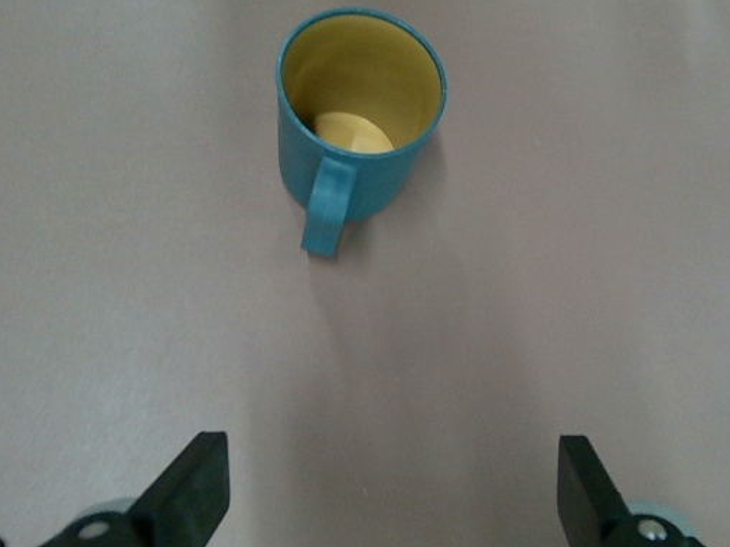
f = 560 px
* **offset from gripper axis to the cup located at column 361, row 114:** left by 0.032 metres / up by 0.119 metres
* **the cup located at column 361, row 114 forward offset from the fingertips along the gripper's axis:** 0.187 metres
